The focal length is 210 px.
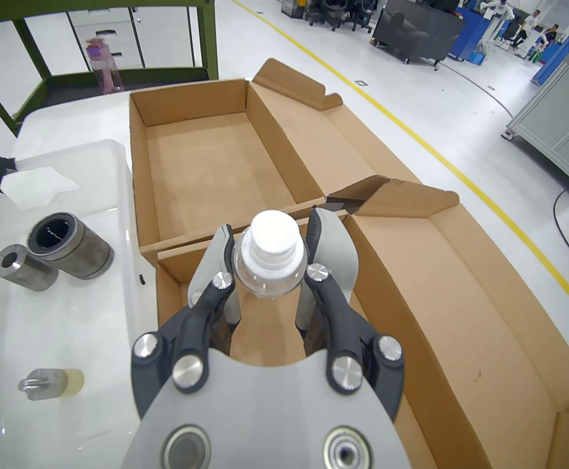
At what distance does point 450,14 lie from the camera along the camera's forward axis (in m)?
2.335

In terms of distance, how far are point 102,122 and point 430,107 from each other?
8.780 ft

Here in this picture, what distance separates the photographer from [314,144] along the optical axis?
1.122ft

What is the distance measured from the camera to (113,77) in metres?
0.687

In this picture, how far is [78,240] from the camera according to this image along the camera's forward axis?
0.210 m

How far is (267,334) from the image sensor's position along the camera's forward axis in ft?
0.772

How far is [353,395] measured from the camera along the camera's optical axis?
0.176 feet

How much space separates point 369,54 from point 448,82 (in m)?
1.108

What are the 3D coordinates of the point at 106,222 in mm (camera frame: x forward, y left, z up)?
(294, 243, 6)

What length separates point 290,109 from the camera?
1.331 feet

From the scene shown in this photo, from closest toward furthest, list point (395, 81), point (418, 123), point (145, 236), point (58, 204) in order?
1. point (145, 236)
2. point (58, 204)
3. point (418, 123)
4. point (395, 81)

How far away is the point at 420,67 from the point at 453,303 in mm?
3857

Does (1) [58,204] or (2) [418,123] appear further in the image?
(2) [418,123]

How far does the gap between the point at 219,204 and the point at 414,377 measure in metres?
0.315

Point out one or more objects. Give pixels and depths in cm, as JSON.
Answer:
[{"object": "sleeve", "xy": [71, 244], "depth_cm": 20.4}, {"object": "white cap", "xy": [271, 260], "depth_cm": 9.2}]

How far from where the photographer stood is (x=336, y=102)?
516 millimetres

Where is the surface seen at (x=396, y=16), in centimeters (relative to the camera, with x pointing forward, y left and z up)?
(248.2, -154.6, 271.1)

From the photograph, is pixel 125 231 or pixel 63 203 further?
pixel 63 203
